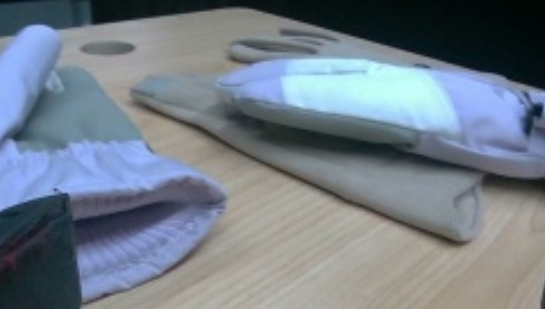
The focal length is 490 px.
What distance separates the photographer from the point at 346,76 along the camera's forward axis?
0.28m

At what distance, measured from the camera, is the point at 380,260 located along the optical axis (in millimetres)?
212

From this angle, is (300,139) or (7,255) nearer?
(7,255)

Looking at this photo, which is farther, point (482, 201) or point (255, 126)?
point (255, 126)

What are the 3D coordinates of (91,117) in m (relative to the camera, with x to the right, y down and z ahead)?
(-0.094, -0.019, 0.259)

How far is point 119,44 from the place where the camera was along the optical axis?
48.7 cm

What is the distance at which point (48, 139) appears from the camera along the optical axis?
0.23 meters

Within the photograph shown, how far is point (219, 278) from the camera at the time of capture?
194mm

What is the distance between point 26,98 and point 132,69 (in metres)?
0.18

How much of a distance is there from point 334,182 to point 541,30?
45.6 cm

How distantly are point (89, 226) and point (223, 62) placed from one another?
28.4cm

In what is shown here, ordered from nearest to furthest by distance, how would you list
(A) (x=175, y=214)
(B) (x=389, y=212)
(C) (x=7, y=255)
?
(C) (x=7, y=255) → (A) (x=175, y=214) → (B) (x=389, y=212)

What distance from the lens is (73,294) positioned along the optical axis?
0.08m

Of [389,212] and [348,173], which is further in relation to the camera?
[348,173]

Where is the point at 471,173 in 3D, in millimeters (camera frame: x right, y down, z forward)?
(109, 11, 272)

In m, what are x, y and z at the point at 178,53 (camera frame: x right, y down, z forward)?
(-0.088, -0.094, 0.472)

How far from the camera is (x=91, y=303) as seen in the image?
6.96 inches

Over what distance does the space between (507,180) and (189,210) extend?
190 mm

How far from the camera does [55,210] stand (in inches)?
3.18

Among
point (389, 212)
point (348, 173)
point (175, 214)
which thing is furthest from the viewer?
point (348, 173)

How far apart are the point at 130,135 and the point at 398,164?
144mm

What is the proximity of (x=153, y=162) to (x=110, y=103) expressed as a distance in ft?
0.30

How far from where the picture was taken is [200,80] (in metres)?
0.36
